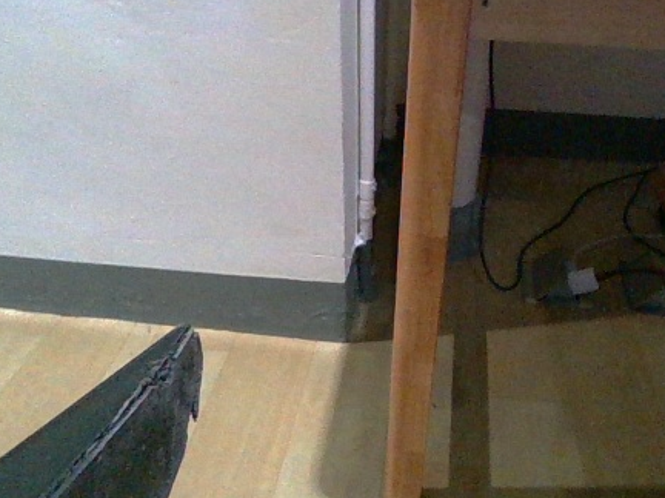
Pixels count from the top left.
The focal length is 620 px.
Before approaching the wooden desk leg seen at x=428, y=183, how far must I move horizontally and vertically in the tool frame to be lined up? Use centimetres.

2.2 cm to the right, 13.4 cm down.

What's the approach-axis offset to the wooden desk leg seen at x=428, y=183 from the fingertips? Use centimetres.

33.5 cm.

